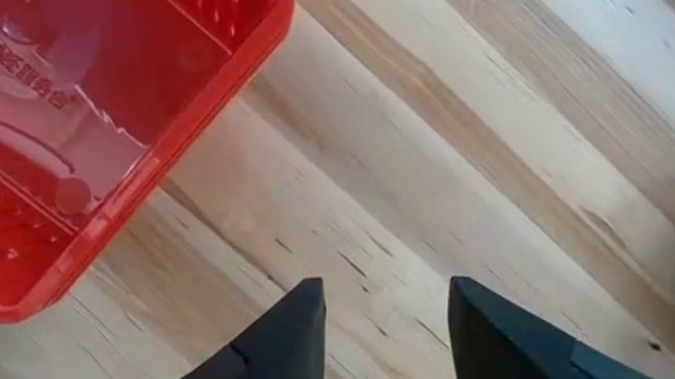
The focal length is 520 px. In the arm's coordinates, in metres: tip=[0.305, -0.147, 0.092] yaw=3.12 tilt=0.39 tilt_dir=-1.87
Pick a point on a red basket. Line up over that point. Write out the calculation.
Red basket: pixel (43, 48)
Going straight down, the gripper lands at: (338, 261)
Gap right in the image ≈ -0.112 m
Gap up in the image ≈ 0.080 m
Image right, in the arm's axes = (cos(yaw), sin(yaw)) = (cos(3.12), sin(3.12)) = (-1.000, 0.022)
Image up, in the arm's axes = (-sin(yaw), cos(yaw)) = (-0.022, -1.000)
Move = gap right × image right + gap up × image up = -0.112 × (-1.000, 0.022) + 0.080 × (-0.022, -1.000) = (0.110, -0.082) m
New position = tip + move = (0.305, -0.147) + (0.110, -0.082) = (0.415, -0.229) m
Distance to move = √(0.110² + (-0.082)²) = 0.137 m
Lined up before moving (within 0.02 m)? 0.137 ≥ 0.02, so no
